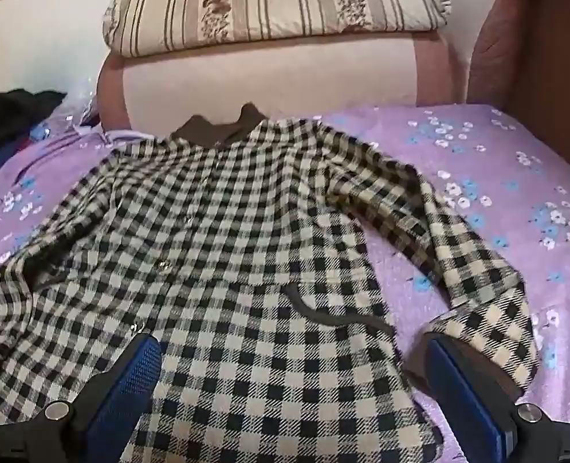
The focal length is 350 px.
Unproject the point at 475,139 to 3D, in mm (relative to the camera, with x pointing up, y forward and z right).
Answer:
(166, 551, 339)

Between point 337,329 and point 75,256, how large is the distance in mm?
321

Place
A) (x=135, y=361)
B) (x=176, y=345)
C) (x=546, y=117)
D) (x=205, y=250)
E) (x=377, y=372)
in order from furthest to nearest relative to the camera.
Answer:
1. (x=546, y=117)
2. (x=205, y=250)
3. (x=176, y=345)
4. (x=377, y=372)
5. (x=135, y=361)

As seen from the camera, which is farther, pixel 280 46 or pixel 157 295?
pixel 280 46

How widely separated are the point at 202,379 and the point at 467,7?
86.8cm

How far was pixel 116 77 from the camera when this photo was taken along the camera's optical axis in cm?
67.3

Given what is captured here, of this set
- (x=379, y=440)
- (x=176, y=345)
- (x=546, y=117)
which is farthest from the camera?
(x=546, y=117)

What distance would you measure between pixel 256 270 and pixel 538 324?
29.3 cm

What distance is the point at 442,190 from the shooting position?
1.451 feet

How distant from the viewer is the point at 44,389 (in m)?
0.249

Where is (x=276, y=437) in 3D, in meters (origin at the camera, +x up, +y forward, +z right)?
(-0.142, 0.214, -0.006)

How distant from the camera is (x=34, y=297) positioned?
1.090 ft

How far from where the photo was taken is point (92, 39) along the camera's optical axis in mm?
820

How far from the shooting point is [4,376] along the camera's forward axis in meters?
0.256

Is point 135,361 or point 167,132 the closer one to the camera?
point 135,361

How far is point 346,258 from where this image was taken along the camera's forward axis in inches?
14.12

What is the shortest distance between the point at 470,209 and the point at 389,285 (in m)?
0.171

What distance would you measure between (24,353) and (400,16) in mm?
834

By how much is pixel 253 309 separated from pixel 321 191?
19.6 cm

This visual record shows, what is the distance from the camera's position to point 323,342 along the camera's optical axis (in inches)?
11.16

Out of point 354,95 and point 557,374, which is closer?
point 557,374

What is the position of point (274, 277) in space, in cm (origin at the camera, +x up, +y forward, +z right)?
(-4.6, 35.6, -1.1)

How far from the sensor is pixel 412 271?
0.346 m
